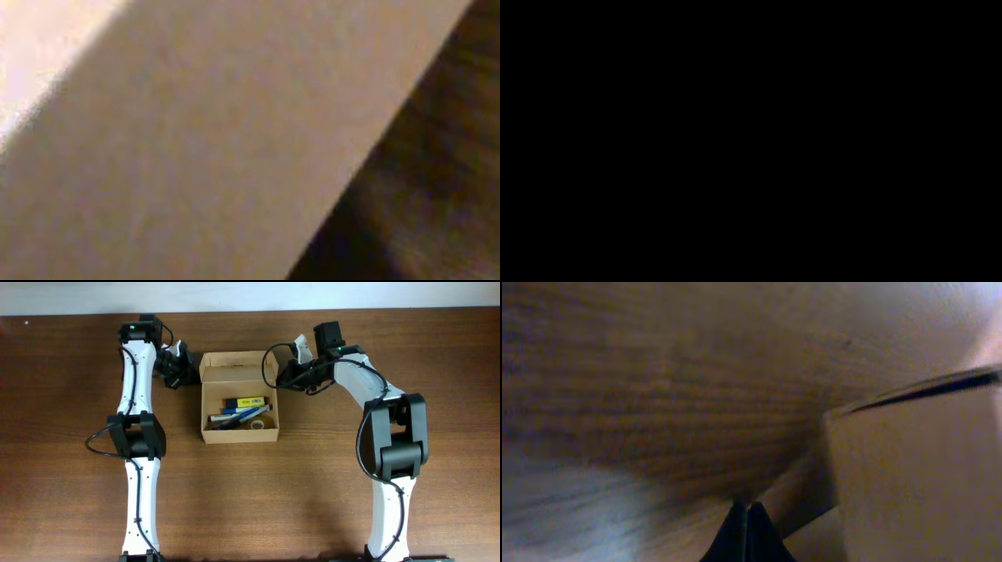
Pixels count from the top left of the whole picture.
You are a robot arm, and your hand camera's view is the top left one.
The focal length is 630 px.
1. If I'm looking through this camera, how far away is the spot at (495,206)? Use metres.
Somewhere near 0.119 metres.
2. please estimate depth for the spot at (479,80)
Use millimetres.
Estimated at 120 millimetres.
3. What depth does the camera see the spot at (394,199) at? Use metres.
The spot at (394,199) sits about 0.141 metres away.
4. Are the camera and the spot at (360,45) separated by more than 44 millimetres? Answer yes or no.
yes
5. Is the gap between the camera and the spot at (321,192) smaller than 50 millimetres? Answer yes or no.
no
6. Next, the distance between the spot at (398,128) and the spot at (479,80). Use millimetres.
Roughly 24 millimetres.
